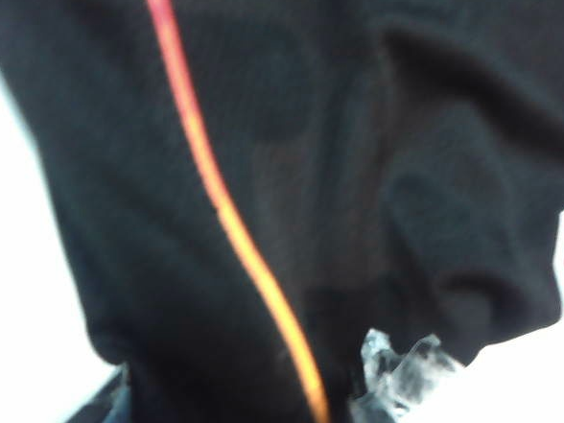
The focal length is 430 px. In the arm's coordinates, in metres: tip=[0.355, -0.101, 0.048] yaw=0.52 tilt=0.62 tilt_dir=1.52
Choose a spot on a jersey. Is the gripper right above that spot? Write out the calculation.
Jersey: pixel (137, 220)
Going straight down, the gripper lands at: (222, 366)
Error right in the image ≈ -0.020 m
Error up in the image ≈ 0.035 m
Image right, in the arm's axes = (cos(yaw), sin(yaw)) = (cos(0.52), sin(0.52)) = (0.868, 0.497)
Image up, in the arm's axes = (-sin(yaw), cos(yaw)) = (-0.497, 0.868)
Move = error right × image right + error up × image up = -0.020 × (0.868, 0.497) + 0.035 × (-0.497, 0.868) = (-0.035, 0.020) m
New position = tip + move = (0.355, -0.101) + (-0.035, 0.020) = (0.320, -0.081) m
Distance to move = √((-0.035)² + 0.020²) = 0.040 m
Lined up (within 0.02 m)? 0.040 ≥ 0.02, so no
